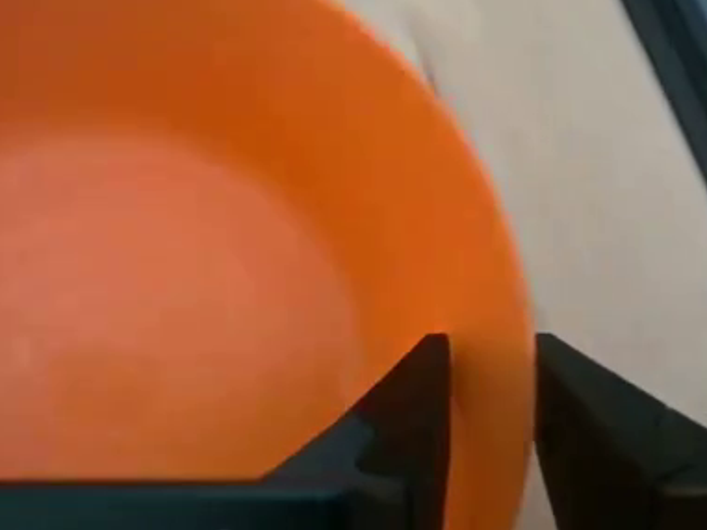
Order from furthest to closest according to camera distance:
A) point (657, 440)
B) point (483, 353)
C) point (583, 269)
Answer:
point (583, 269) → point (483, 353) → point (657, 440)

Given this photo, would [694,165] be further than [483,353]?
Yes

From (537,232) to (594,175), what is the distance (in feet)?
0.062

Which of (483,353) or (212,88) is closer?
(483,353)

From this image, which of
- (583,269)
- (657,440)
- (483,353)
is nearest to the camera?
(657,440)

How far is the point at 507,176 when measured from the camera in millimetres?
127

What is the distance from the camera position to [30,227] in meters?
0.138

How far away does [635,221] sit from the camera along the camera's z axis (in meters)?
0.122

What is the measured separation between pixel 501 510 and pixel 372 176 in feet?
0.212

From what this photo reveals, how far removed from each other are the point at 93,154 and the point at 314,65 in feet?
0.189

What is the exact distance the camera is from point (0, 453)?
127 mm

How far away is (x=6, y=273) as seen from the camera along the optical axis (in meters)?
0.136

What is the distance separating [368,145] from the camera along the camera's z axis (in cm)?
11.5

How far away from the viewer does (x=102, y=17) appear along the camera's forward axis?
0.402 feet

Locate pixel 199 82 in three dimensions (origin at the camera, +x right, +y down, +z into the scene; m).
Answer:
(-0.031, -0.037, 0.128)

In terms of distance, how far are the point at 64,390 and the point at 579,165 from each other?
11.7 cm

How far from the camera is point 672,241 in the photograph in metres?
0.121

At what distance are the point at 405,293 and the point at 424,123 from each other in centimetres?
3.3

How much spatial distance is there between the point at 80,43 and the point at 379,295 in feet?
0.255

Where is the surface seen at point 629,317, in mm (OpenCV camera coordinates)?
(57, 11, 118)

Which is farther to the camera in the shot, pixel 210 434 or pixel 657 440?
pixel 210 434

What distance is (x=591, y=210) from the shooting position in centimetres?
12.4

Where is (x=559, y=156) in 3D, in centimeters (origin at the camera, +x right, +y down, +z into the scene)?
(4.5, -2.4, 12.7)
